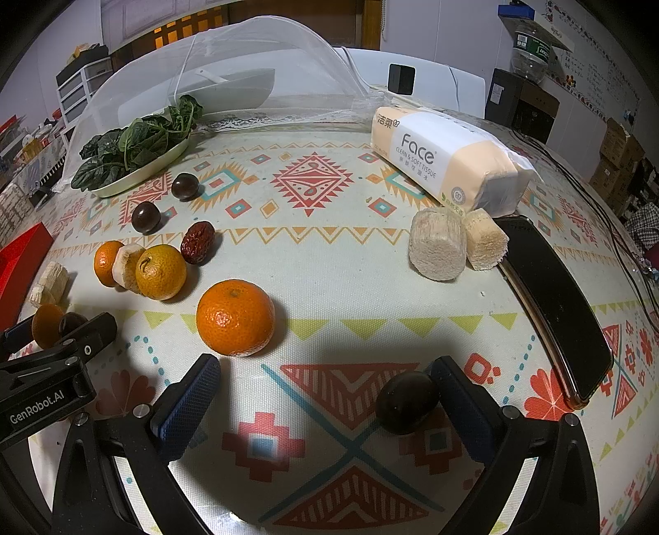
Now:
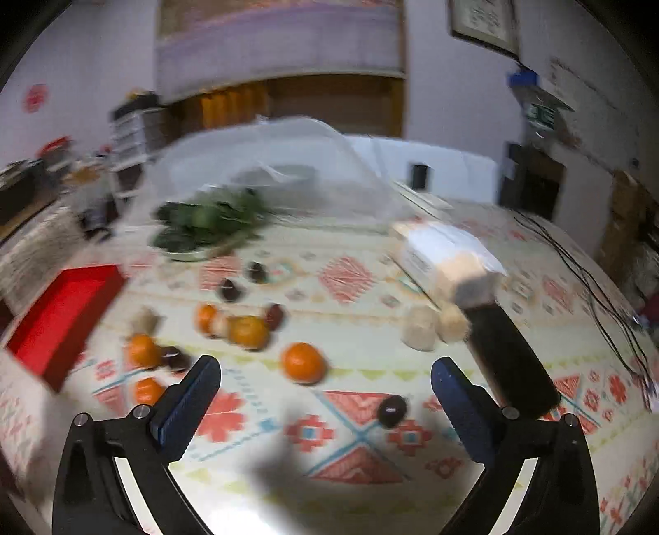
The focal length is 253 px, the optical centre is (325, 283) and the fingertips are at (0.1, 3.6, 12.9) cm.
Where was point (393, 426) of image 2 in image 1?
[409, 428]
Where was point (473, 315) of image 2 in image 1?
[505, 230]
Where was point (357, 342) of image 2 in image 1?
[333, 271]
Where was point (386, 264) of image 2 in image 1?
[368, 161]
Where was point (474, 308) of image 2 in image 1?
[503, 221]
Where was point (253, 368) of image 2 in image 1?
[168, 332]
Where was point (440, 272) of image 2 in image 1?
[457, 162]
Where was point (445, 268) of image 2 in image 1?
[462, 157]
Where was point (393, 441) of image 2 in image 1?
[410, 452]
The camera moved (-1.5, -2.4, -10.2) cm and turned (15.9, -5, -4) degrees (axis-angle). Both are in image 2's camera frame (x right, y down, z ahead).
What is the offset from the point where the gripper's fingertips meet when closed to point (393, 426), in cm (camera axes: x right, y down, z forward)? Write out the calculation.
In image 1: (409, 428)
Lens distortion: significant, but it mostly cancels in the depth
With the camera's turn undone = (409, 428) rotated by (-15.9, 5, 4) degrees = (443, 560)
Shift in y = 560 − 426 = 134 px
Pixels from centre = 560 − 283 = 277 px
Depth = (focal length × move down − pixels from centre × move ahead) ÷ shift = (253 × (-2.4) − 277 × (-10.2)) ÷ 134 = (-607.2 − (-2825.4)) ÷ 134 = 2218.2 ÷ 134 = 16.6 cm
Right of the camera ≈ 5.2 cm
Down from the camera ≈ 10.9 cm
Offset = (right, down, depth) − fingertips = (5.2, 10.9, 16.6) − (0.1, 3.6, 12.9) = (5.1, 7.3, 3.7) cm
Would the fingertips close on that exact spot? no
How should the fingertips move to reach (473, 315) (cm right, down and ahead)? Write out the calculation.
In image 1: (505, 230)
Lens distortion: too large to triangulate
Depth ≈ 25.2 cm
Right of the camera ≈ 16.8 cm
Down from the camera ≈ 3.6 cm
Offset = (right, down, depth) − fingertips = (16.8, 3.6, 25.2) − (0.1, 3.6, 12.9) = (16.7, 0.0, 12.3) cm
Would the fingertips close on that exact spot? no
